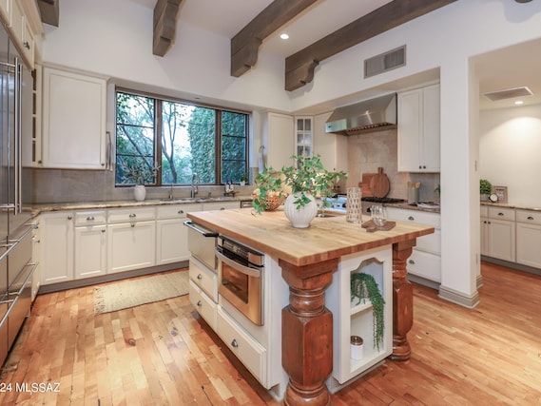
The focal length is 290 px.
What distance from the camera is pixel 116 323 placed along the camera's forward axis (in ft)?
8.04

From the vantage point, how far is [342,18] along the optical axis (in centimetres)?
360

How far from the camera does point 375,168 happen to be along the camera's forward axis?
4419mm

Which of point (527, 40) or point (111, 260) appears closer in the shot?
point (527, 40)

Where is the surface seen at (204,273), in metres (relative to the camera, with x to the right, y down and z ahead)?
(-0.49, 0.53, 2.19)

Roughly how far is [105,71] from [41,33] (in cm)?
60

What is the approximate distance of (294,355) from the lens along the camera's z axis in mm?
1414

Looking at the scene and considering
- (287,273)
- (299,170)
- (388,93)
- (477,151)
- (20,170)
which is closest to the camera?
(287,273)

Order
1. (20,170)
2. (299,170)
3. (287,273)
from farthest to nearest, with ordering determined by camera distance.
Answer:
(20,170), (299,170), (287,273)

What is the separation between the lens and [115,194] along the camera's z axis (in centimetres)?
388

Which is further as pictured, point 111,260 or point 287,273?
point 111,260

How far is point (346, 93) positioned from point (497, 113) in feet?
7.98

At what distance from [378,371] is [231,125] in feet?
13.7

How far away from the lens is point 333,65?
13.5 ft

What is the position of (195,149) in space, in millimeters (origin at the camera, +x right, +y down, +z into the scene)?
(-1176, -839, 4582)

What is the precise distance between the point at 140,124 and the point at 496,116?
5.28 m

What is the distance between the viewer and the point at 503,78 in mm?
3017

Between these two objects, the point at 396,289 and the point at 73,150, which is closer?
the point at 396,289

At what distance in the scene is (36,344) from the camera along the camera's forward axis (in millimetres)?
2149

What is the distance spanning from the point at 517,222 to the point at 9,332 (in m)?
5.22

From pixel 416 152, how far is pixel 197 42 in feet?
10.8

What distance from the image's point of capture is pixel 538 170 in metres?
3.87

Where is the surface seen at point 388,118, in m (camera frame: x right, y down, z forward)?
(1.52, -1.08, 3.63)
